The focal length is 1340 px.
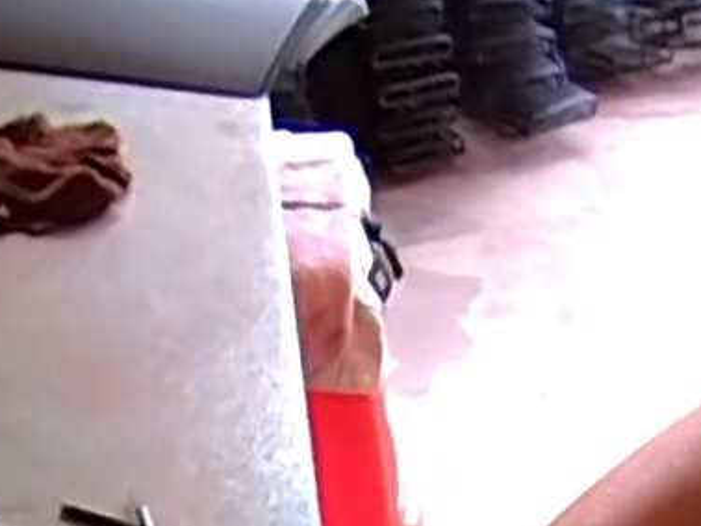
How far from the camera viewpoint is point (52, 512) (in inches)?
26.69

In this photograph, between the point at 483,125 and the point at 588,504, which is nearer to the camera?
the point at 588,504

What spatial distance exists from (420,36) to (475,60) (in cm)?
10.8

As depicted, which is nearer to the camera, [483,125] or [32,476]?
[32,476]

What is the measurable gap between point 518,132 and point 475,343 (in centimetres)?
48.5

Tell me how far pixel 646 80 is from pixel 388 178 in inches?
19.20

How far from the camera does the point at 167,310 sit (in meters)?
0.837

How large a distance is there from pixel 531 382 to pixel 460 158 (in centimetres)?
51.1

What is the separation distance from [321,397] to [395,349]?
548 mm

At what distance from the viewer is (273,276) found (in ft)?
2.835

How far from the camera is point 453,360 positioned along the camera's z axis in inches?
66.00

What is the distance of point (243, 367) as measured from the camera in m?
0.780

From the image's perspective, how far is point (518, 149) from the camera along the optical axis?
6.807ft

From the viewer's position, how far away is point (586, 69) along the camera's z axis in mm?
2197

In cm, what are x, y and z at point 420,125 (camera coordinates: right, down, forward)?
(10.4, -20.6, 200.8)

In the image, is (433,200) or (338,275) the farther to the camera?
(433,200)

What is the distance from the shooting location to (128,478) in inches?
27.10

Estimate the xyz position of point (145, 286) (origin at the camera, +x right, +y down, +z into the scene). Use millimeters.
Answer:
(-132, 15, 865)

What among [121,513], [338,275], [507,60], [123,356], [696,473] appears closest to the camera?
[696,473]

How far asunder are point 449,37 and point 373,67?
11.9cm

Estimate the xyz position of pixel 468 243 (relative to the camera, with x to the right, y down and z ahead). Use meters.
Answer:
(0.169, -0.028, 1.912)

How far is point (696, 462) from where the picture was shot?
0.339m

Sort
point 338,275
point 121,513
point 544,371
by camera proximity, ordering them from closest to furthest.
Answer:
point 121,513, point 338,275, point 544,371
